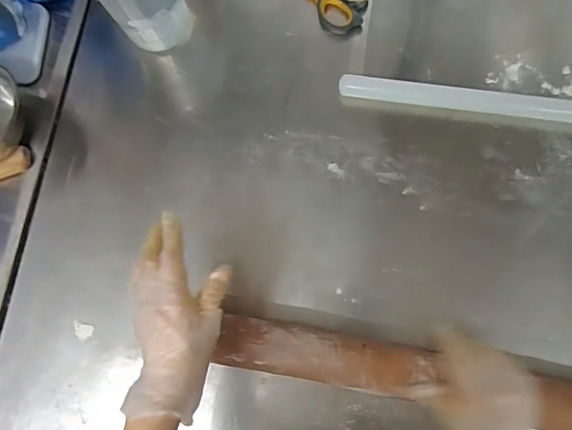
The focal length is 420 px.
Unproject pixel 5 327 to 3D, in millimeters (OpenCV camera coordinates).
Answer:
(-357, 147, 564)

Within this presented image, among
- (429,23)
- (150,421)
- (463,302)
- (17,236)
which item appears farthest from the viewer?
(429,23)

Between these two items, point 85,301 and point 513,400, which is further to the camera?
point 85,301

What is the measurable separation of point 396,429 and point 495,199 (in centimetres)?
30.6

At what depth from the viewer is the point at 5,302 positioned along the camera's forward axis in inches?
22.41

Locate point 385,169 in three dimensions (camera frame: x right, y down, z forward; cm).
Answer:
(13.0, -5.7, 53.8)

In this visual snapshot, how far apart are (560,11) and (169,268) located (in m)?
0.640

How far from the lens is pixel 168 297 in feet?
1.275

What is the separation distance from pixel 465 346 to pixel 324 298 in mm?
176

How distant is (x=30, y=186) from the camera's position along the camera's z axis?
59.3cm

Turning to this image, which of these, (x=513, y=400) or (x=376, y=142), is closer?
(x=513, y=400)

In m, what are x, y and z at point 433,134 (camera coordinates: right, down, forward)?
(0.188, -0.100, 0.528)

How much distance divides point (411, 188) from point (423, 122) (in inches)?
3.29

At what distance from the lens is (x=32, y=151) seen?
1.982 feet

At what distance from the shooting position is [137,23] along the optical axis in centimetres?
57.3

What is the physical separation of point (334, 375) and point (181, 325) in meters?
0.180

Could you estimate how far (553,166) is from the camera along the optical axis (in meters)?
0.505

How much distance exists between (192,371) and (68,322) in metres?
0.258

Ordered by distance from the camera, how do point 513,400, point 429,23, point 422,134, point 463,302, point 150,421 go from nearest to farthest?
1. point 150,421
2. point 513,400
3. point 463,302
4. point 422,134
5. point 429,23

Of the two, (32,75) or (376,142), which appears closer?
(376,142)

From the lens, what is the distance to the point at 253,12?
0.649 m

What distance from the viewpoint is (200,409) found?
53.0 cm

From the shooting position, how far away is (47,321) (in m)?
0.555
